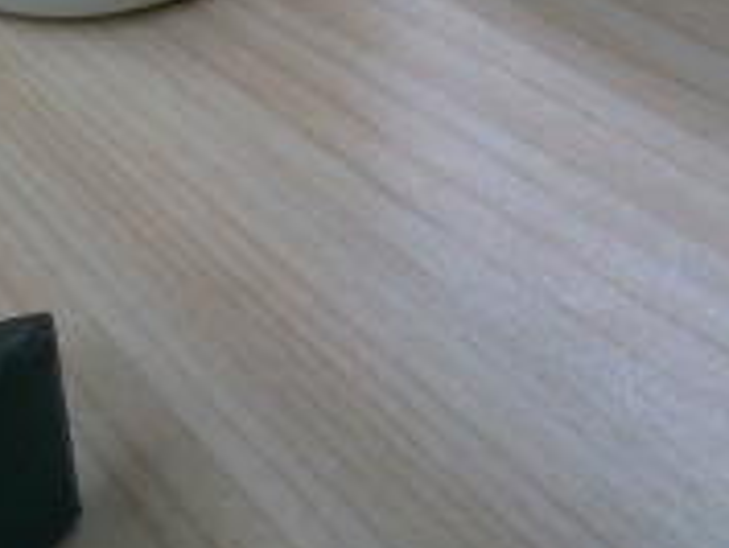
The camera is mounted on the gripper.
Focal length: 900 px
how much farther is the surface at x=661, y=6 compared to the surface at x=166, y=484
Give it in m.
0.026 metres
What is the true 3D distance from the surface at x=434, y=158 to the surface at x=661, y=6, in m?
0.041 metres
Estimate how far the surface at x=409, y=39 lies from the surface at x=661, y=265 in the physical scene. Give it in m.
0.047 metres
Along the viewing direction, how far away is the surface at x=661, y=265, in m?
0.105 metres
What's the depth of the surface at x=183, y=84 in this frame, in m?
0.122 metres
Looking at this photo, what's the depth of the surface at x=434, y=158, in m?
0.114 metres
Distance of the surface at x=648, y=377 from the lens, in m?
0.099 metres
